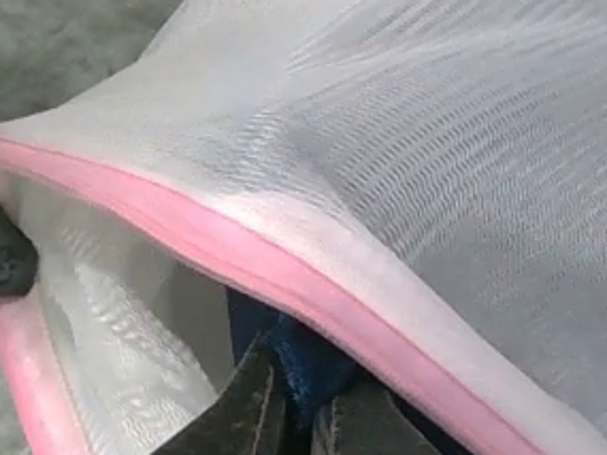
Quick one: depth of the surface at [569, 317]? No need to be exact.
~16 cm.
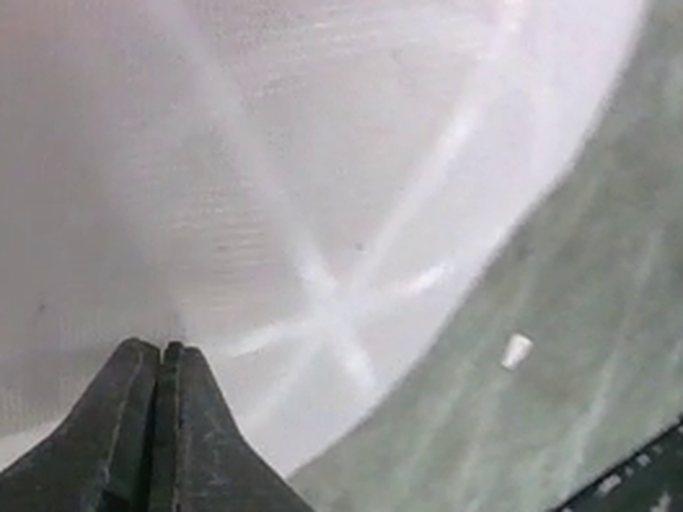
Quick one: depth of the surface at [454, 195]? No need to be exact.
~16 cm.
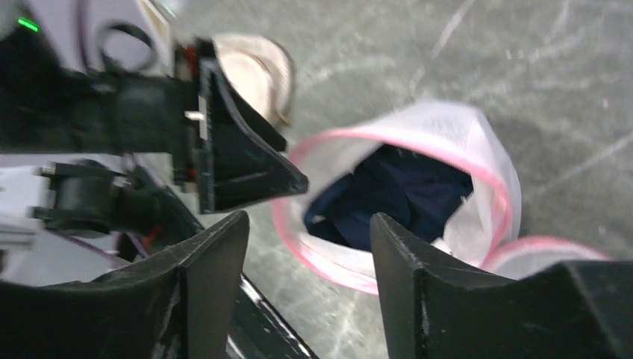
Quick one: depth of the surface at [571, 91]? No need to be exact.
~29 cm.
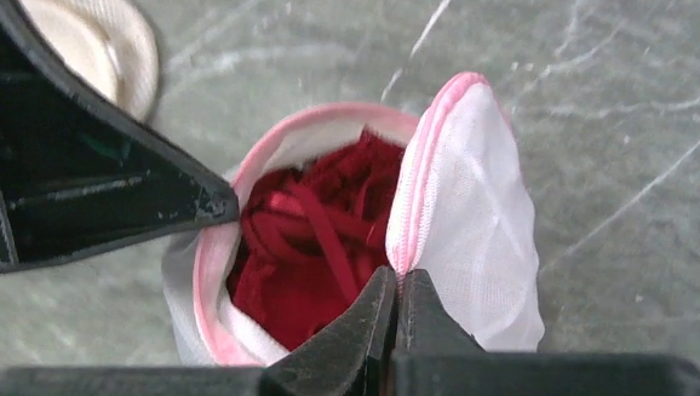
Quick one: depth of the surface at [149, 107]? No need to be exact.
~38 cm.
